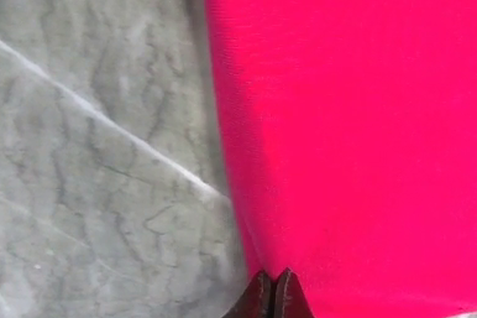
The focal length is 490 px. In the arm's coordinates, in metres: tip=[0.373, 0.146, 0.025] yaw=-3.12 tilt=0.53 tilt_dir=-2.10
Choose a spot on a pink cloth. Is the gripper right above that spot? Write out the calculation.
Pink cloth: pixel (449, 102)
Spot straight below the gripper: (267, 267)
Error right in the image ≈ 0.059 m
Error up in the image ≈ 0.051 m
Image right, in the arm's axes = (cos(yaw), sin(yaw)) = (cos(-3.12), sin(-3.12)) = (-1.000, -0.022)
Image up, in the arm's axes = (-sin(yaw), cos(yaw)) = (0.022, -1.000)
Move = error right × image right + error up × image up = 0.059 × (-1.000, -0.022) + 0.051 × (0.022, -1.000) = (-0.058, -0.052) m
Target = tip + move = (0.373, 0.146) + (-0.058, -0.052) = (0.315, 0.094) m
Distance to move = √((-0.058)² + (-0.052)²) = 0.078 m
Lined up (within 0.02 m)? 0.078 ≥ 0.02, so no
